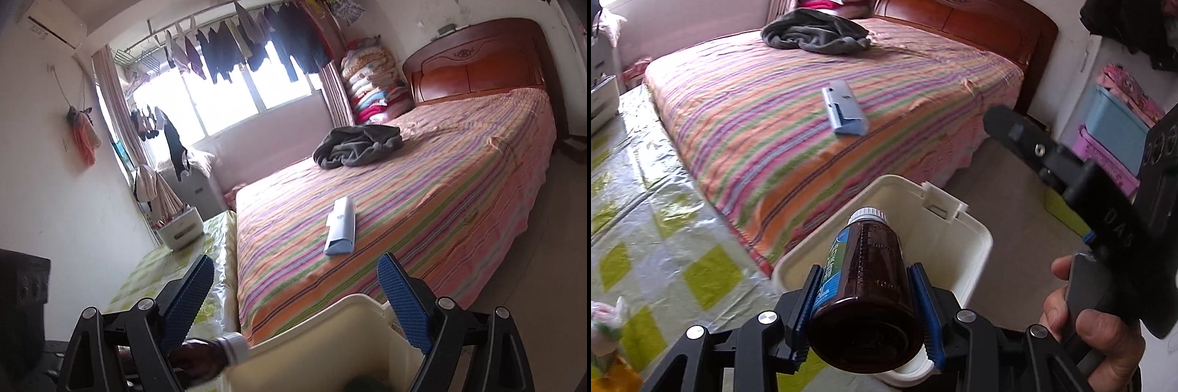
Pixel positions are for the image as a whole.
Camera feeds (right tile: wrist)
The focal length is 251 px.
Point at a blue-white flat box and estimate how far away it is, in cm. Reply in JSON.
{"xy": [845, 110], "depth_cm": 37.4}
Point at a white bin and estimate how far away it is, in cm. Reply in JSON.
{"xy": [973, 231], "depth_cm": 30.1}
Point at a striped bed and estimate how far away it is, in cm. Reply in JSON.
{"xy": [785, 125], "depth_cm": 38.6}
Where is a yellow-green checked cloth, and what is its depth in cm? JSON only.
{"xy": [664, 215], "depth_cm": 24.6}
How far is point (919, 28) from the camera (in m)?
1.725
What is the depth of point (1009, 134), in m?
0.110
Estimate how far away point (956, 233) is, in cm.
31.9
